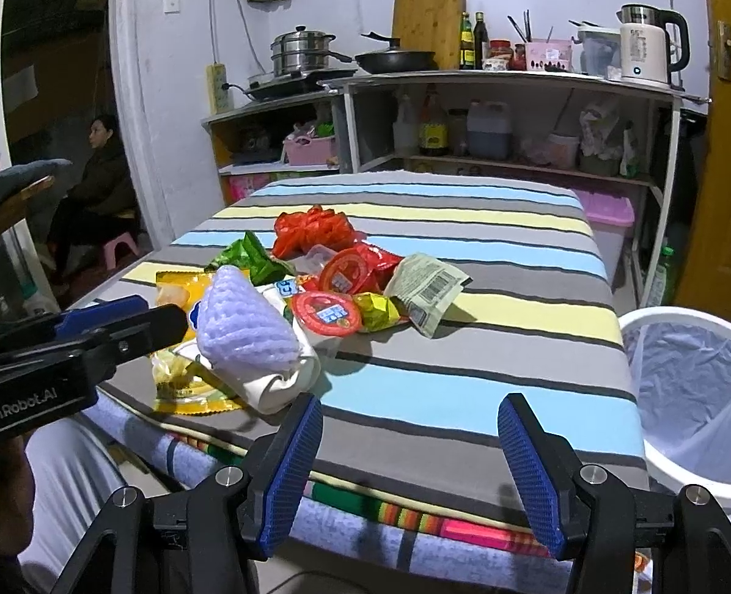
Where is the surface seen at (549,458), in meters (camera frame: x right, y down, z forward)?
(0.043, 0.039, 0.076)

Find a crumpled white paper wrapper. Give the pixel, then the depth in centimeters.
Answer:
(282, 387), 20.3 centimeters

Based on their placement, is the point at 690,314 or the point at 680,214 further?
the point at 680,214

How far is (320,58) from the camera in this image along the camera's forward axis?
1.28m

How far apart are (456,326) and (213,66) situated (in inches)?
63.57

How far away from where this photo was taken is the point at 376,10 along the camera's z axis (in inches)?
50.55

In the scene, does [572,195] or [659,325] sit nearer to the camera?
[659,325]

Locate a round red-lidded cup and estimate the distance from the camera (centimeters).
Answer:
(328, 312), 24.6 centimeters

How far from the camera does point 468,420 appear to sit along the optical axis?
0.20 m

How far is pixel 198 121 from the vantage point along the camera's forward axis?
1.40 m

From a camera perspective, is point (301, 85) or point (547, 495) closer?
point (547, 495)

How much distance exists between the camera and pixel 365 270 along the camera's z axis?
1.014 ft

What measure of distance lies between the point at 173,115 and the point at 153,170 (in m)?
0.24

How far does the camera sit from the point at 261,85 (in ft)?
4.14

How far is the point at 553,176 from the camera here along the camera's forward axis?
45.57 inches

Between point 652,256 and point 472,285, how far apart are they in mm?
907

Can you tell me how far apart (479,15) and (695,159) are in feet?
3.06

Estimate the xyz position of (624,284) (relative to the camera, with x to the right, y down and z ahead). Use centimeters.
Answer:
(93.7, -5.2, 113.8)

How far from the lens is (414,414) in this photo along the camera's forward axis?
21.0 centimetres
